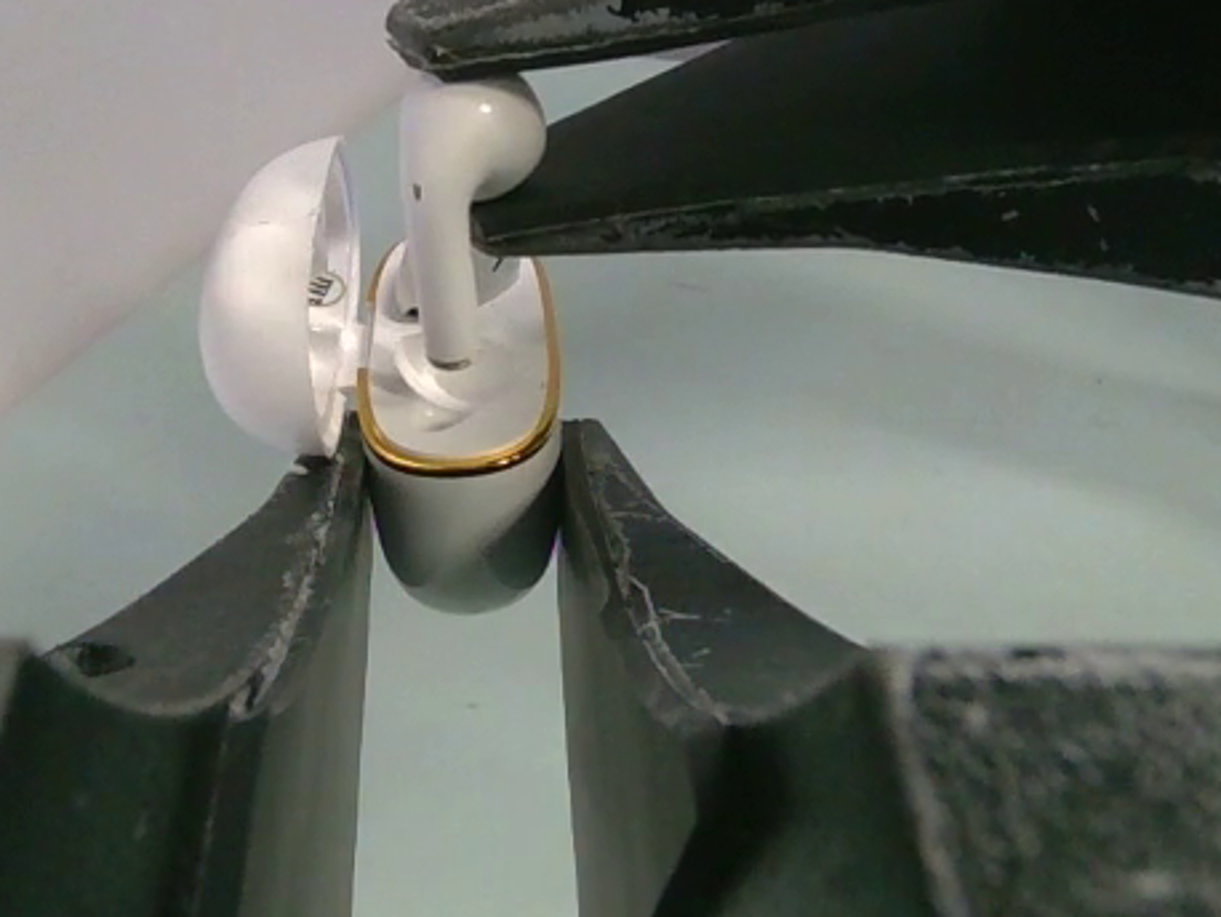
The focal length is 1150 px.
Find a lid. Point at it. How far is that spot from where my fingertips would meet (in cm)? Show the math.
Where the fingertips would meet: pixel (478, 450), depth ≈ 14.9 cm
Lid: pixel (281, 334), depth ≈ 12.4 cm
Forward = object depth − fingertip depth = 12.4 − 14.9 = -2.5 cm
Right of the fingertips ≈ -2.1 cm
Down from the fingertips ≈ -1.6 cm
Straight-line distance = √(forward² + right² + down²) = √((-2.5)² + (-2.1)² + (-1.6)²) = 3.6 cm
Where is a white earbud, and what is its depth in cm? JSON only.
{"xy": [470, 126], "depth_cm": 11.5}
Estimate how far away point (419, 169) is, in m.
0.117
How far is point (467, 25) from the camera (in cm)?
11.1
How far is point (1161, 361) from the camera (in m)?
0.518
